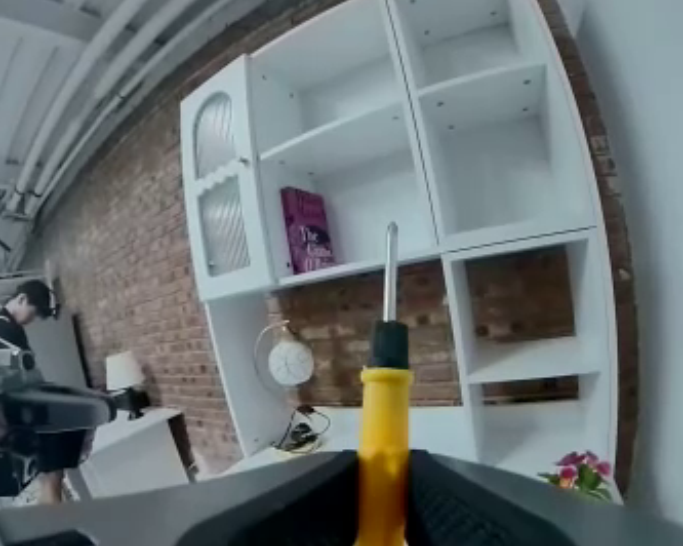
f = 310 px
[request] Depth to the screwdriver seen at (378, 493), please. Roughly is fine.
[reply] roughly 9 cm
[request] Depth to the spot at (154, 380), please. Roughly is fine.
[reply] roughly 173 cm
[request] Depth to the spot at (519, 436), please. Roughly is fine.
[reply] roughly 65 cm
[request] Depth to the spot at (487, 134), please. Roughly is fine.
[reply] roughly 72 cm
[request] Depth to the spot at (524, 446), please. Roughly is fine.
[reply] roughly 60 cm
